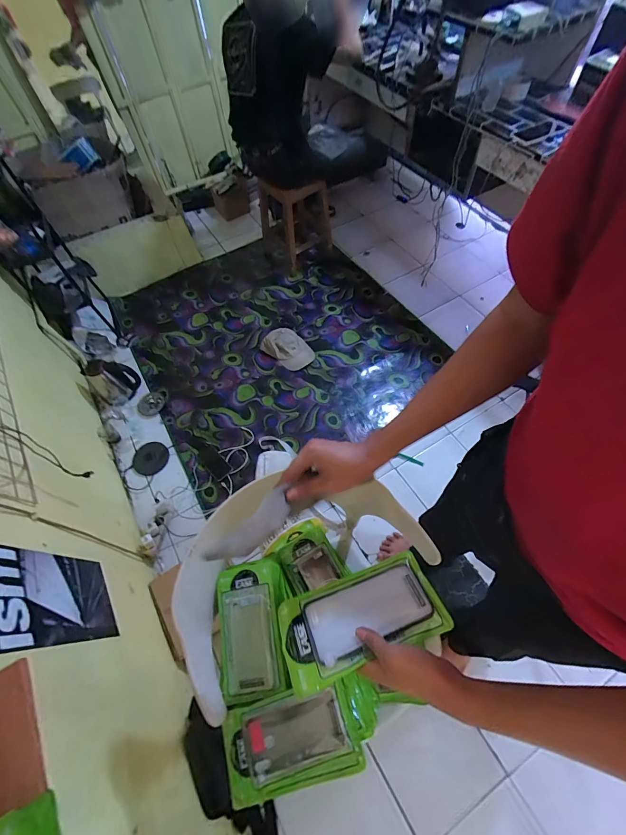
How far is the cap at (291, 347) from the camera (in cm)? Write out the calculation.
Edge pixels: (269, 332), (308, 365)
True span ≈ 25.1 cm
Apparent span = √((308 - 269)² + (365 - 332)²) = 51 px
Focal length ≈ 350 px
Depth = focal length × true span / apparent span = 350 × 25.1 / 51 = 172.3 cm
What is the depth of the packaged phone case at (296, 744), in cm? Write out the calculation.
Edge pixels: (228, 772), (370, 731)
True span ≈ 23.6 cm
Apparent span = √((370 - 228)² + (772 - 731)²) = 148 px
Depth = focal length × true span / apparent span = 350 × 23.6 / 148 = 55.8 cm
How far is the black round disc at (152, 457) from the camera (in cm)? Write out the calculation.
Edge pixels: (132, 459), (169, 458)
True span ≈ 15.7 cm
Apparent span = √((169 - 132)² + (459 - 458)²) = 37 px
Depth = focal length × true span / apparent span = 350 × 15.7 / 37 = 148.5 cm
